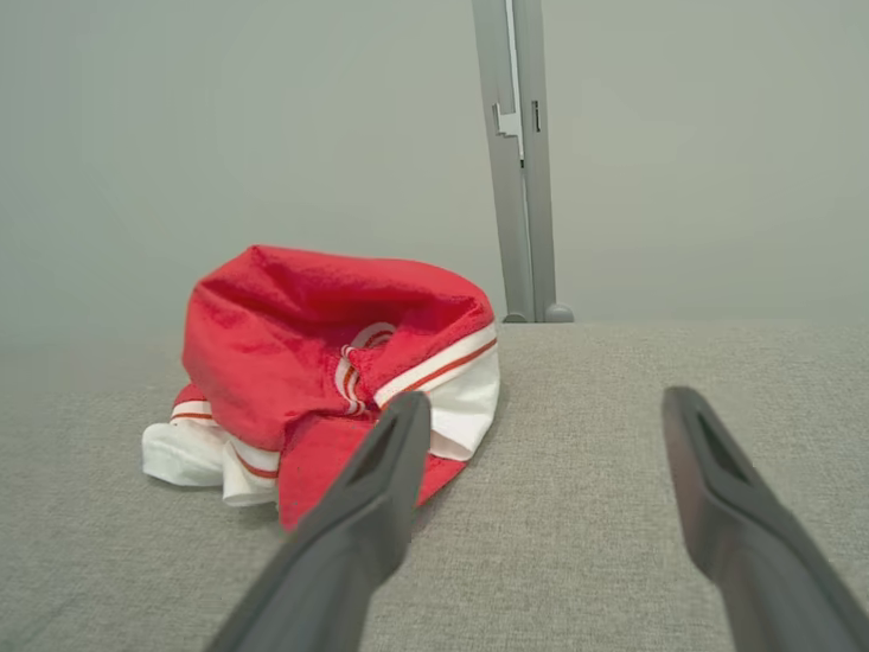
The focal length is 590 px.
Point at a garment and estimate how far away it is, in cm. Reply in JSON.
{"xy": [324, 352], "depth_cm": 34.1}
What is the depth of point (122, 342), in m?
0.500
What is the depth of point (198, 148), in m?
0.748
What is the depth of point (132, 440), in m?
0.354
